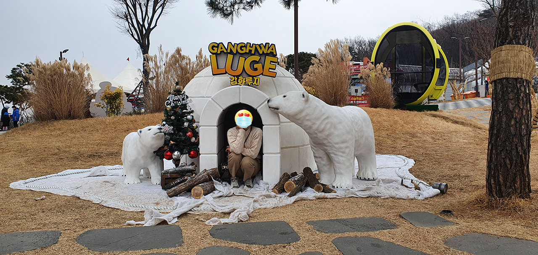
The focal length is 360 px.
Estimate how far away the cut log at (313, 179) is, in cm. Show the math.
Opposite edges: (304, 168), (320, 192)
Actual span: about 37.6 cm
Span in the image = sqrt((320 - 304)^2 + (192 - 168)^2) = 29 px
Distance from the camera = focal length * actual span / span in the image = 360 * 37.6 / 29 = 466.8 cm
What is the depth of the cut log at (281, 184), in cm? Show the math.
Opposite edges: (289, 174), (275, 193)
Actual span: about 29.8 cm
Span in the image = sqrt((289 - 275)^2 + (193 - 174)^2) = 24 px
Distance from the camera = focal length * actual span / span in the image = 360 * 29.8 / 24 = 447.0 cm
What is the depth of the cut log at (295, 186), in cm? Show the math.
Opposite edges: (285, 191), (306, 178)
Actual span: about 30.8 cm
Span in the image = sqrt((306 - 285)^2 + (191 - 178)^2) = 25 px
Distance from the camera = focal length * actual span / span in the image = 360 * 30.8 / 25 = 443.5 cm
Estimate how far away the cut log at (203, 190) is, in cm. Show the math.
Opposite edges: (191, 195), (213, 183)
Actual span: about 30.4 cm
Span in the image = sqrt((213 - 191)^2 + (195 - 183)^2) = 25 px
Distance from the camera = focal length * actual span / span in the image = 360 * 30.4 / 25 = 437.8 cm
